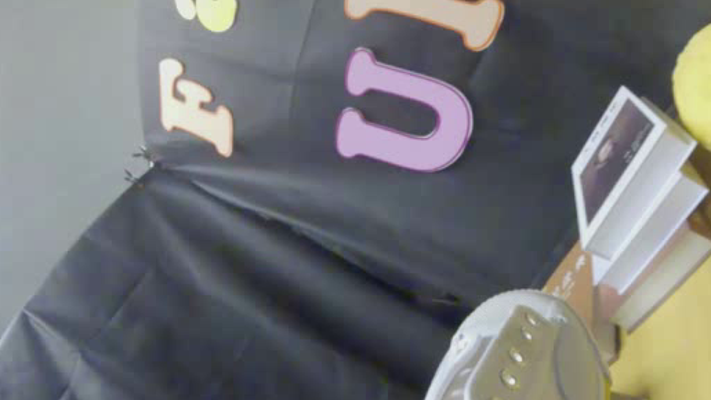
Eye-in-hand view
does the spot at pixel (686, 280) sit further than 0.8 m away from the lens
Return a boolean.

False

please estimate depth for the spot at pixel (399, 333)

1.15 m from the camera.

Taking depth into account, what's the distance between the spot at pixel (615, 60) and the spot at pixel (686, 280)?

Around 0.57 m, point to point.

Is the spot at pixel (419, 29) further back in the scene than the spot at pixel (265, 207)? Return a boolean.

False

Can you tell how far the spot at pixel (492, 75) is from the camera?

0.89 m or so.

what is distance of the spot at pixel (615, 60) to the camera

Maybe 0.74 m.

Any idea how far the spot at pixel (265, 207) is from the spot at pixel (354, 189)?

I get 0.35 m.

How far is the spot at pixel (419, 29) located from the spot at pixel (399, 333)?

0.86 m or so.

